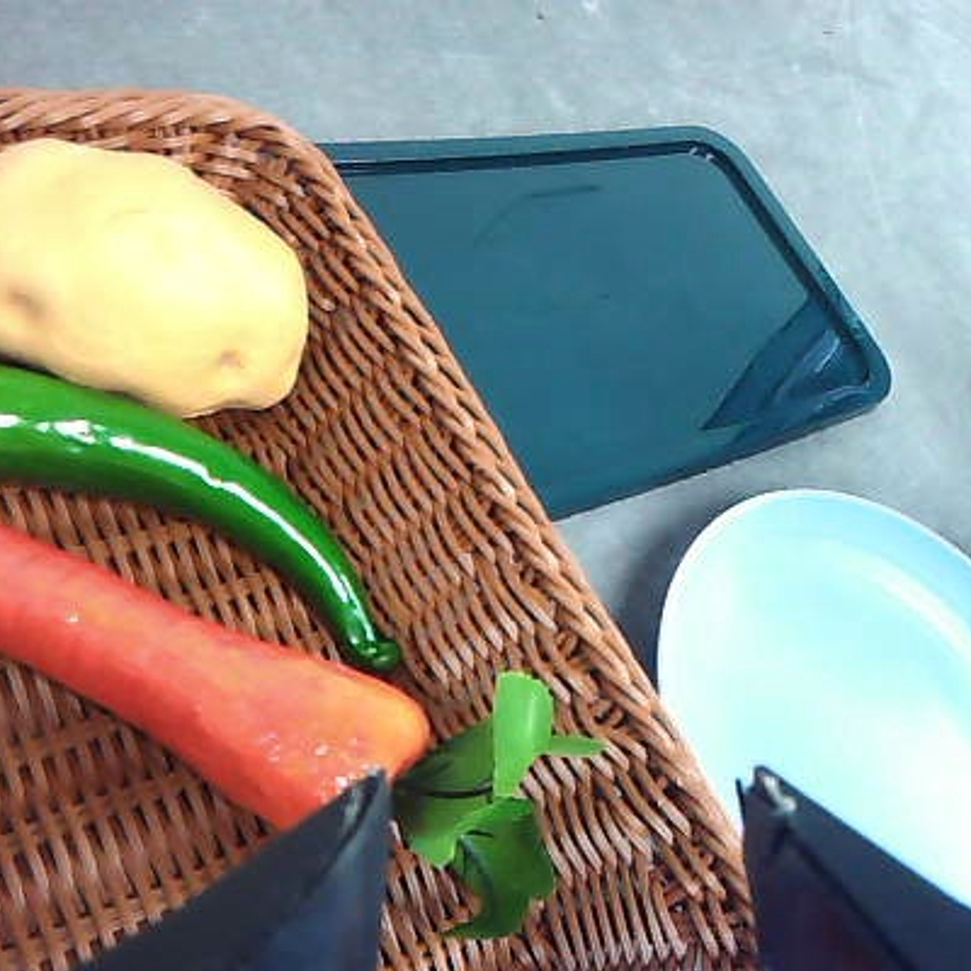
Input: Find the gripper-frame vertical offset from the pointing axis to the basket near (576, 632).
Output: The gripper should go 4 centimetres down.
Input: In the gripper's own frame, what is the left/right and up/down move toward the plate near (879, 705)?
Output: Move the gripper 11 centimetres right and 11 centimetres down.
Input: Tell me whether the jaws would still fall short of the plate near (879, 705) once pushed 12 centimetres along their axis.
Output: Yes
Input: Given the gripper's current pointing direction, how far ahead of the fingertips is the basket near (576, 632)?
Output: 14 centimetres.
